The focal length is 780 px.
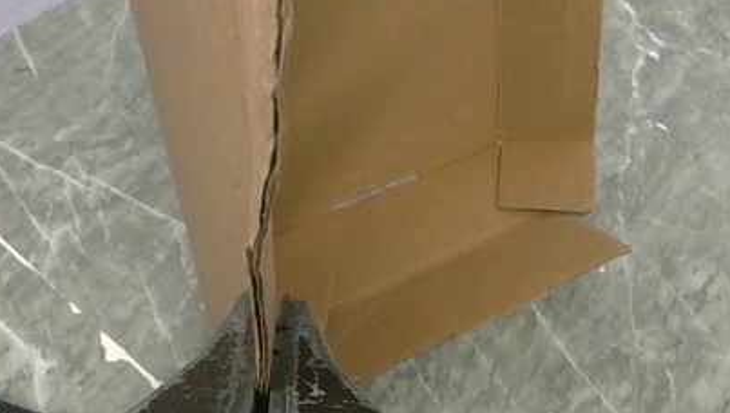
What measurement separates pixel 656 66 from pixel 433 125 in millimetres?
196

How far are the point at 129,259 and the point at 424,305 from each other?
0.566 feet

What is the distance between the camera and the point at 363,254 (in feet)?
1.454

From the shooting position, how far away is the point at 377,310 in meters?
0.415

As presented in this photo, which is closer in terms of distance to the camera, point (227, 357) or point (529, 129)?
point (227, 357)

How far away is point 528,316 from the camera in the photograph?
0.425m

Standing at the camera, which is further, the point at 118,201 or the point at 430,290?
the point at 118,201

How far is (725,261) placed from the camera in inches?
17.72

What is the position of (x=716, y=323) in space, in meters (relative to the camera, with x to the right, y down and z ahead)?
(0.185, 0.062, 0.424)

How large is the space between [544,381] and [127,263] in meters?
0.238

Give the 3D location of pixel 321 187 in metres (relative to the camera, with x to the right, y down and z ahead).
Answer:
(-0.025, -0.011, 0.446)

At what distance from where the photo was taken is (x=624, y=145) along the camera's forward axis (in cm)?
51.0

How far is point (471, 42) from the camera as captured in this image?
45.1 centimetres

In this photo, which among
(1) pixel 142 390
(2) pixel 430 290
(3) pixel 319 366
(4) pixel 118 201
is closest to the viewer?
(3) pixel 319 366

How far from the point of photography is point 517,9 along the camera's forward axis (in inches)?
17.61

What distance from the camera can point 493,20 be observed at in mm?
451

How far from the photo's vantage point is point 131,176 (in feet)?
1.605

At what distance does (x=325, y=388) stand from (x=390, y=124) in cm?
36.1

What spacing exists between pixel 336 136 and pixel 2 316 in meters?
0.210

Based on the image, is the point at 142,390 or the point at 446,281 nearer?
the point at 142,390

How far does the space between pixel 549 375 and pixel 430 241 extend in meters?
0.099

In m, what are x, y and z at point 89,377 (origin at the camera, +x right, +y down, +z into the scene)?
(-0.143, 0.089, 0.396)

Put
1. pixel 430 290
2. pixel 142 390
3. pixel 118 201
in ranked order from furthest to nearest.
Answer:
pixel 118 201
pixel 430 290
pixel 142 390
